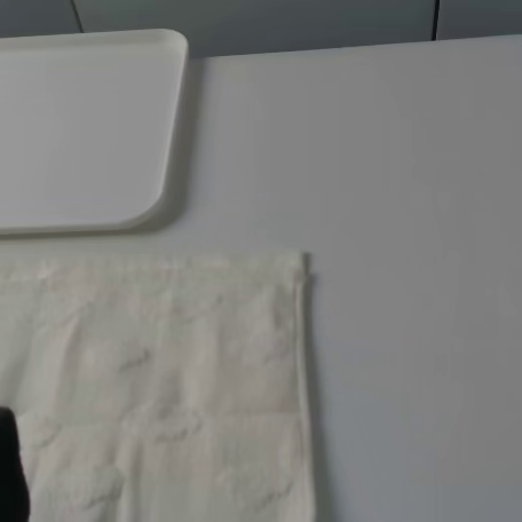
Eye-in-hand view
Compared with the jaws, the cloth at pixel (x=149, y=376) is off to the left.
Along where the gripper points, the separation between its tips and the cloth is 260 millimetres.
